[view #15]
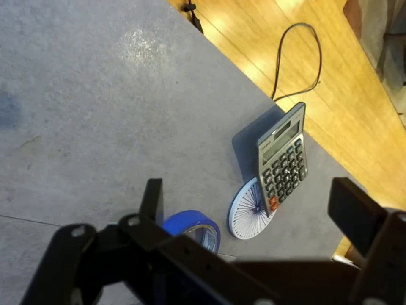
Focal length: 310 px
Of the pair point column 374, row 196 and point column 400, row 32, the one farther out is point column 374, row 196.
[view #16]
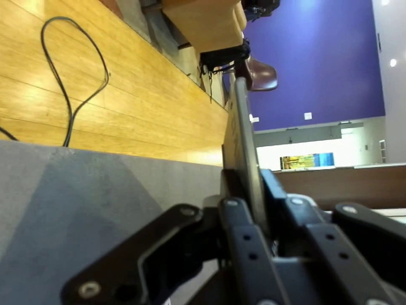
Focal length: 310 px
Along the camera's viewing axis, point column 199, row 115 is 264.5cm out.
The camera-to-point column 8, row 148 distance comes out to 13.0cm.
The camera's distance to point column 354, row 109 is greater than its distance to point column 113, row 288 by 410.9cm.
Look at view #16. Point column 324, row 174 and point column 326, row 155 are 151.7cm apart.
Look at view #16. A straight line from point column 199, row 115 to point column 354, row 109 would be 255.7cm long.
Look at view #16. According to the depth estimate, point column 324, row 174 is 326.0cm from the camera.
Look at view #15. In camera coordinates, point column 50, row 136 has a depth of 24.5cm.
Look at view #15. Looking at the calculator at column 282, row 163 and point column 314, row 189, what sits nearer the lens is the calculator at column 282, row 163.
